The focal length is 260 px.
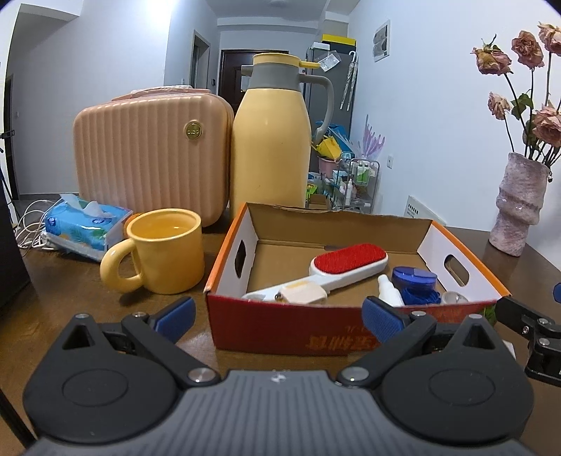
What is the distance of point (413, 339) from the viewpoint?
0.247 ft

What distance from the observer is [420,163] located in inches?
51.89

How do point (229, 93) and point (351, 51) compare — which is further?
point (229, 93)

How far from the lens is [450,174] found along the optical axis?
40.81 inches

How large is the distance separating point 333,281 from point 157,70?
2.709 metres

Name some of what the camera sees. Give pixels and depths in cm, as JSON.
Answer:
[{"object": "tissue pack", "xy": [84, 224], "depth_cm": 30.6}, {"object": "blue jar", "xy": [414, 276], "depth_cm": 31.3}, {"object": "small white bottle", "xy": [389, 289], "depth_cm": 29.6}, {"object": "pink case", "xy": [150, 157], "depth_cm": 38.0}, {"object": "box", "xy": [315, 329], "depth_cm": 21.0}, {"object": "yellow mug", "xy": [165, 250], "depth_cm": 26.9}]

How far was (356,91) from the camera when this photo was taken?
2.494 meters

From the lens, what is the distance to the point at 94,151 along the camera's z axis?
363mm

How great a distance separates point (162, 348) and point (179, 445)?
0.039 metres

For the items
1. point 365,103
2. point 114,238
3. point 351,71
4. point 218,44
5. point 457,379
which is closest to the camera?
point 457,379

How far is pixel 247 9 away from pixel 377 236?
4354 millimetres

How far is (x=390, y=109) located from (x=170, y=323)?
204.7cm

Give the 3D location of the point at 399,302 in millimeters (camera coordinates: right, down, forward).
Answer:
(135, 77, 267)

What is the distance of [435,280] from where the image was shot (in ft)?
0.992

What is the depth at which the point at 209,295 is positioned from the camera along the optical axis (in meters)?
0.198

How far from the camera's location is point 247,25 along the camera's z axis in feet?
11.231

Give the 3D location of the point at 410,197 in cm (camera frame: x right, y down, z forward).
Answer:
(77.8, -22.0, 141.9)

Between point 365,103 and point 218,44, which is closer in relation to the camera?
point 365,103
